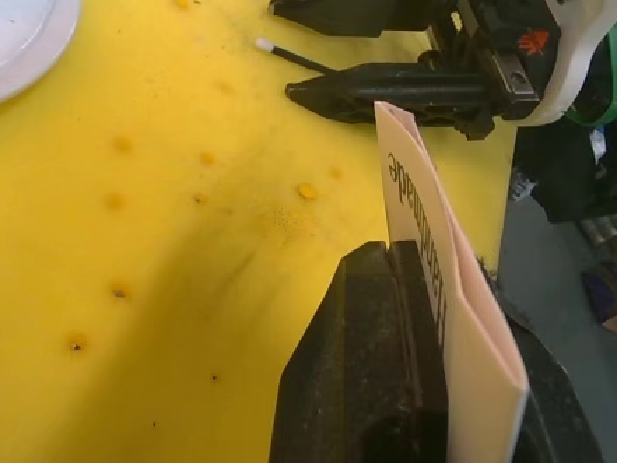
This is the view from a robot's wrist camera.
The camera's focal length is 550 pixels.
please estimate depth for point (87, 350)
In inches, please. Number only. 4.4
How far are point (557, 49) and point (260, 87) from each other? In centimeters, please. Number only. 11.1
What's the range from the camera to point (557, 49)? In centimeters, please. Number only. 19.7
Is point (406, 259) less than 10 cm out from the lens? yep
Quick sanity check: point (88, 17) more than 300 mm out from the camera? nope
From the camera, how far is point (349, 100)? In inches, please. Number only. 7.4
